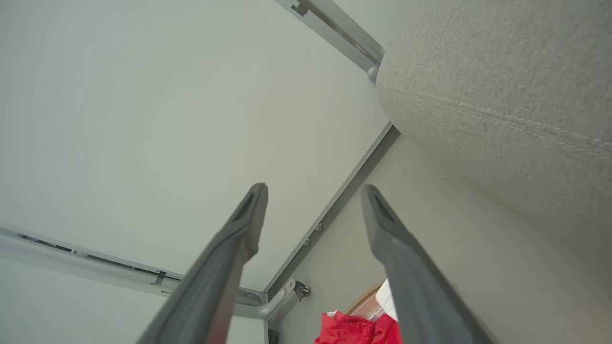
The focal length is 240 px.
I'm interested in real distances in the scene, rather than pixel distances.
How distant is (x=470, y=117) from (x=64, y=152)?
0.94 meters

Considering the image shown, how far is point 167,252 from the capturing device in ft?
2.91

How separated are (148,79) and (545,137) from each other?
30.55 inches

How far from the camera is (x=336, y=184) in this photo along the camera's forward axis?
2.834 ft

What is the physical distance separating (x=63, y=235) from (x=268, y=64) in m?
0.89

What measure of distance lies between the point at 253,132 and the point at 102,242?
683mm

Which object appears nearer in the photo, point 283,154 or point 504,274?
point 504,274

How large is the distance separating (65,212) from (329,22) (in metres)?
0.99

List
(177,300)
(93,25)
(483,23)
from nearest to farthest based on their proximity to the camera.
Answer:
(177,300), (483,23), (93,25)

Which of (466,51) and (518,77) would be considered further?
(466,51)

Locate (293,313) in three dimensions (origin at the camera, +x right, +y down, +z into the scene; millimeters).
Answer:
(-58, 513, 945)

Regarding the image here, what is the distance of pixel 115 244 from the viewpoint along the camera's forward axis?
0.82 metres

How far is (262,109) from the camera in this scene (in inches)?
27.33

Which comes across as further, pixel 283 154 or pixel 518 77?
pixel 283 154

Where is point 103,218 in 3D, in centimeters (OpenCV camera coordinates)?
(-68.9, 10.0, 75.7)

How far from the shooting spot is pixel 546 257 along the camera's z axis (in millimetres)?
377

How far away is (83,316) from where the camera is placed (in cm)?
62.9

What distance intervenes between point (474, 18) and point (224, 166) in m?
0.69

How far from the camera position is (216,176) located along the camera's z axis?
2.526 ft

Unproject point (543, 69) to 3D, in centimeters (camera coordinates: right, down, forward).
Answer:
(17.7, -8.9, 16.5)

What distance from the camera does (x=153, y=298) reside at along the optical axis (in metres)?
0.78

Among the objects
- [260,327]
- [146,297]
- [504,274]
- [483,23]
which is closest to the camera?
[483,23]

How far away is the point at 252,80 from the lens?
25.64 inches
